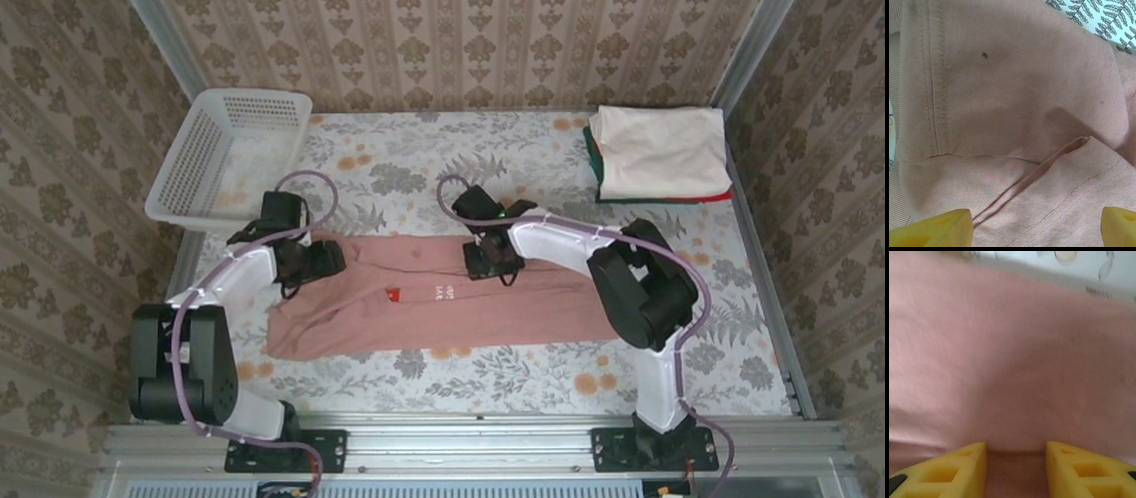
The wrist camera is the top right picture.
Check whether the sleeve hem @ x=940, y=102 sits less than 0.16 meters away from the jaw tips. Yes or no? Yes
